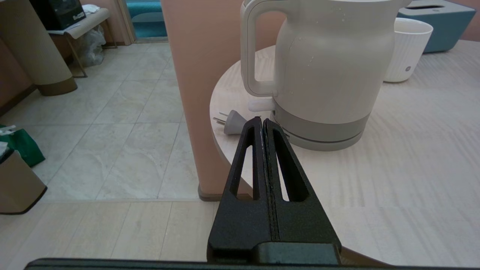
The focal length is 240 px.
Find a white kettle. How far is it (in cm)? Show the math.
Position in the image: (326, 75)
Opposite edges: (241, 75), (384, 75)
Span in the image = 384 - 241 = 143 px
Physical span ~ 17.2 cm
Distance from the camera = focal length * physical span / span in the image = 240 * 17.2 / 143 = 28.9 cm
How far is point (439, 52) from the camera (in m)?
0.580
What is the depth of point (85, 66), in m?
2.290
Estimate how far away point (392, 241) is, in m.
0.240
